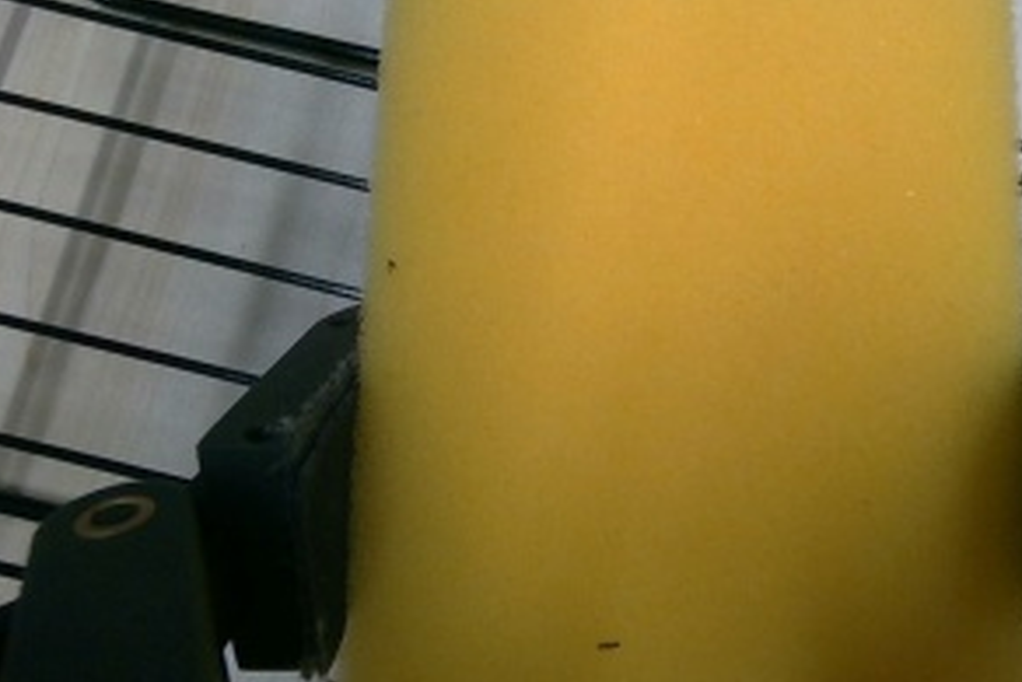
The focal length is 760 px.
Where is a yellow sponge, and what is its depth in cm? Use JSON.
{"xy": [694, 473], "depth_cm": 7.3}
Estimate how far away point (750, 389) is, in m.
0.073
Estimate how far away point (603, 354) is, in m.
0.073
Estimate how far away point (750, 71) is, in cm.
7.5
